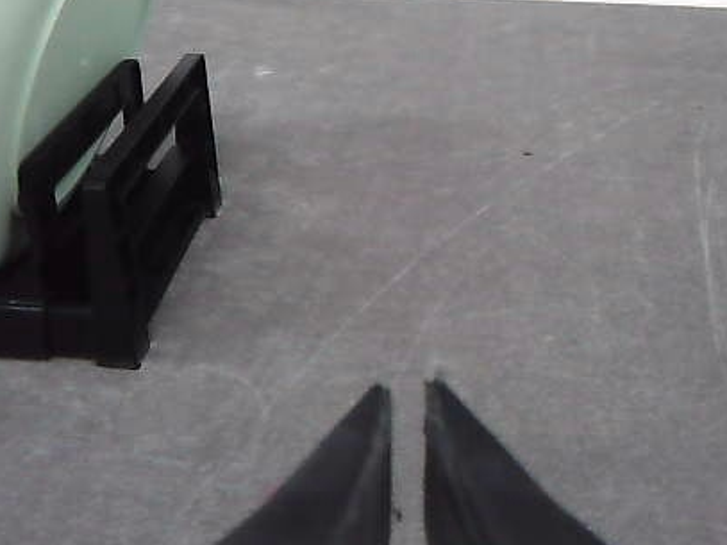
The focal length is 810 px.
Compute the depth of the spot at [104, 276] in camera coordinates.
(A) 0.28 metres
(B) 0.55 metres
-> A
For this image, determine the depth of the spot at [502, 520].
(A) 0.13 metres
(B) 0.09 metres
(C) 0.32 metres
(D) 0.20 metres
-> B
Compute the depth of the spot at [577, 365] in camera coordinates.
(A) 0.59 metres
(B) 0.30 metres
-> B
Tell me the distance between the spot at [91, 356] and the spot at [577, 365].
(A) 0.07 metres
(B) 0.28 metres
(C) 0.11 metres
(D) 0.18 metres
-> D
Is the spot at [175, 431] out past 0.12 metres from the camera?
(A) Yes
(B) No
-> A
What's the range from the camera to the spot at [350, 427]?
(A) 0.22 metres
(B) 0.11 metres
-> B
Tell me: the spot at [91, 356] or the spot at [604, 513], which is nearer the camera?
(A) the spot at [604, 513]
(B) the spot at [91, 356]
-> A
